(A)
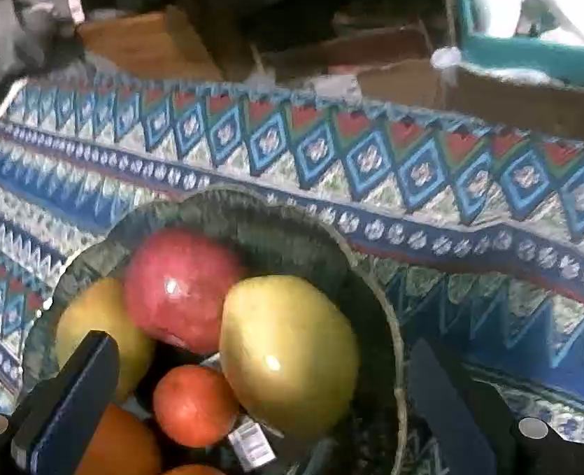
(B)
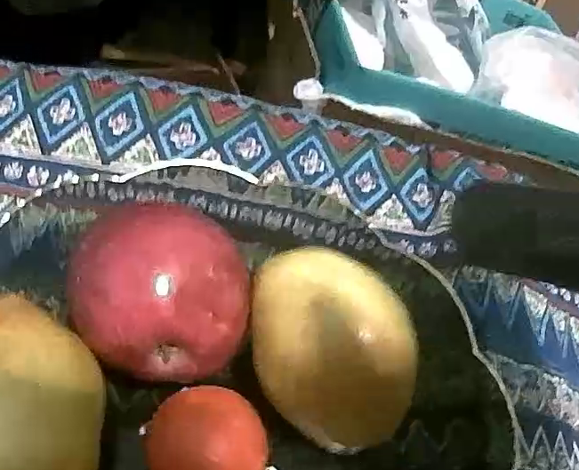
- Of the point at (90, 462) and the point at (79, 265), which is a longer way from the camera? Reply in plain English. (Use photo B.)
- Of the point at (90, 462) and the point at (79, 265), the more remote from the camera is the point at (79, 265).
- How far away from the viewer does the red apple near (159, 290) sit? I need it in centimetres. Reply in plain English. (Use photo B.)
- The distance from the camera to the red apple near (159, 290) is 18.4 cm.
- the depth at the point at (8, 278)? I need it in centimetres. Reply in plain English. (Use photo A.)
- In camera coordinates, the point at (8, 278) has a depth of 34.1 cm.
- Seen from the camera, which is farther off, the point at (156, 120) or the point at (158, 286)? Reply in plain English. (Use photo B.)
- Of the pair the point at (156, 120) and the point at (158, 286), the one farther out is the point at (156, 120).
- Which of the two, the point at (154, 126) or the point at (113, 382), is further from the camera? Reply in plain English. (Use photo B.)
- Out of the point at (154, 126) and the point at (113, 382), the one further from the camera is the point at (154, 126).
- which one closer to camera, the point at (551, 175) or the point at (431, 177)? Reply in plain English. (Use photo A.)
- Looking at the point at (551, 175) and the point at (431, 177), what sits nearer the lens is the point at (551, 175).
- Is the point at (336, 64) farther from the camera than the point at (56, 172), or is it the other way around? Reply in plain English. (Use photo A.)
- Of the point at (336, 64) and the point at (56, 172), the one with the larger depth is the point at (336, 64).
